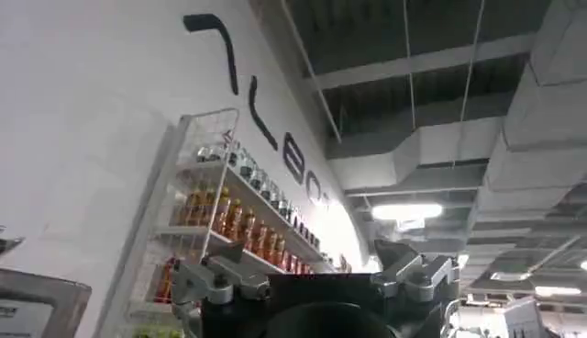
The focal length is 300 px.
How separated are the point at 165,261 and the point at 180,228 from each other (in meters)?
0.145

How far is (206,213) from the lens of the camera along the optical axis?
1123mm

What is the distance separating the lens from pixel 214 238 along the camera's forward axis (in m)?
1.167

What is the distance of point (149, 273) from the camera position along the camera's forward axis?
1.060 meters

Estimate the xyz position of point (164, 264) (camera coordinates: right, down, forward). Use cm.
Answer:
(-47.6, 33.1, 108.0)

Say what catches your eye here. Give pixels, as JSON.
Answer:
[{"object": "lit lamp", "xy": [408, 211]}]

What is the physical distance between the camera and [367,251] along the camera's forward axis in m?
5.439

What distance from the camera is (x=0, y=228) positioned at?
2.524ft

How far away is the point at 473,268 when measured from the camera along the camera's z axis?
19.371 feet

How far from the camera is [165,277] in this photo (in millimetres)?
1039

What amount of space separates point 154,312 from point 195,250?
23.4 cm

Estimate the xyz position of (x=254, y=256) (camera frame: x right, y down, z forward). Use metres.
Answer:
(-0.196, 0.394, 1.420)

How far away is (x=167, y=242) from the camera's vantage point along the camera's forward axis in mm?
1120
